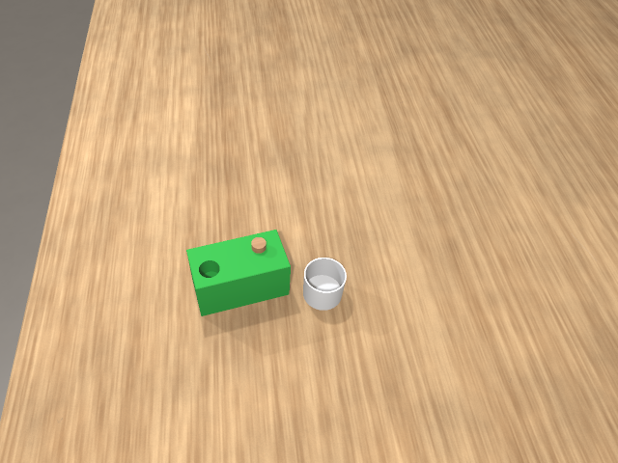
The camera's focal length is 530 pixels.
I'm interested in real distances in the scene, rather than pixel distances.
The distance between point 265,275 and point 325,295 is 5.2 cm.
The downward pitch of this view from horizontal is 51 degrees.
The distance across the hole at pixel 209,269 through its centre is 1.7 cm.
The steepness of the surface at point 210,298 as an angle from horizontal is 90 degrees.
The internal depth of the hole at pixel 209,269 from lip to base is 1.6 cm.
